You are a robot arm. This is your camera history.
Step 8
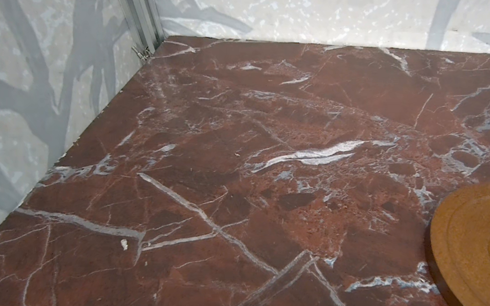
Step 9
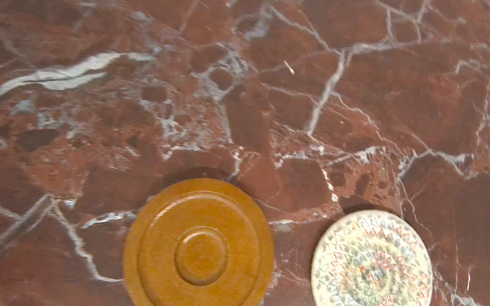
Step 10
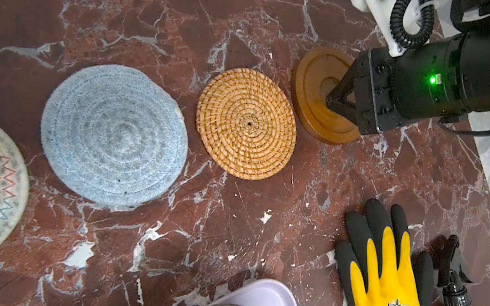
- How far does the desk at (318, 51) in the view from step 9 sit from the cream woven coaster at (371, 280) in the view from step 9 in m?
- 0.190 metres.
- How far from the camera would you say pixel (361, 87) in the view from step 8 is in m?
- 0.314 metres.
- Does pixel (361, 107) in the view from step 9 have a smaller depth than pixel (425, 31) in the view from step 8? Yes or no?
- Yes.
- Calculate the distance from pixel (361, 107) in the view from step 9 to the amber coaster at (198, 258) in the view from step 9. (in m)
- 0.182 metres.
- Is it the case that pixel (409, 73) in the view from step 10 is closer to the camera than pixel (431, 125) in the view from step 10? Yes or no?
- Yes.
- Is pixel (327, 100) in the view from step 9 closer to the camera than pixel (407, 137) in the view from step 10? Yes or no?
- Yes.
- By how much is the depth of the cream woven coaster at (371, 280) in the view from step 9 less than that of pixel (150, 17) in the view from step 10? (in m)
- 0.069 metres.
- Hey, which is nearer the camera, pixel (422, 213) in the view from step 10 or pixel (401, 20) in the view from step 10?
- Pixel (401, 20) in the view from step 10.
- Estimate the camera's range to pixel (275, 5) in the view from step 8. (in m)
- 0.415 metres.
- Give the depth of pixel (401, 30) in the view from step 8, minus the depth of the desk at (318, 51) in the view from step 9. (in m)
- 0.111 metres.
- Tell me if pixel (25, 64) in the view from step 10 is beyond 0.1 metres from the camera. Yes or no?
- Yes.
